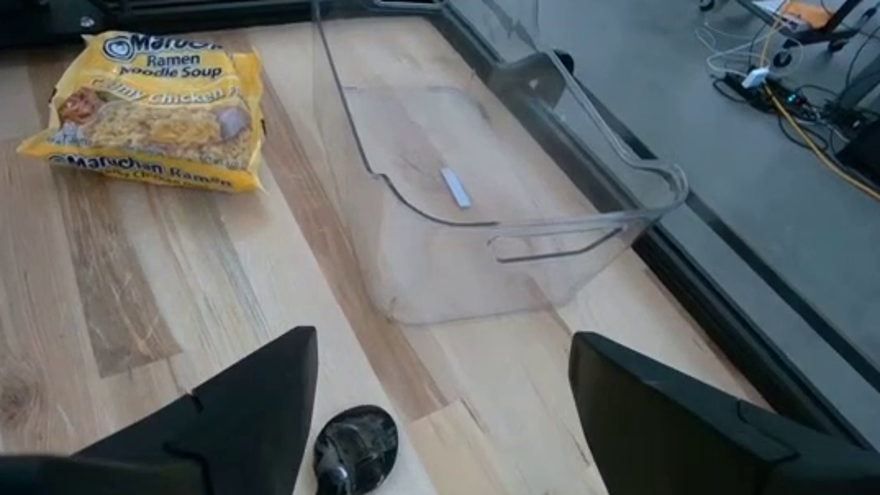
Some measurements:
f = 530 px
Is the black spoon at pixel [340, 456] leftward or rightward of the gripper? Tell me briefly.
Pretty sure it's left.

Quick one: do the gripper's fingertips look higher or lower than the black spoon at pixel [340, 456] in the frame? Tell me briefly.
The gripper's fingertips are higher in the frame.

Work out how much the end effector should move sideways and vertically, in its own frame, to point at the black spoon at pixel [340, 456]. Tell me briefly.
Shift 0.038m to the left and 0.122m down.

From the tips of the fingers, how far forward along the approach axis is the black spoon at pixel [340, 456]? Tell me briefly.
0.111m in the pointing direction.

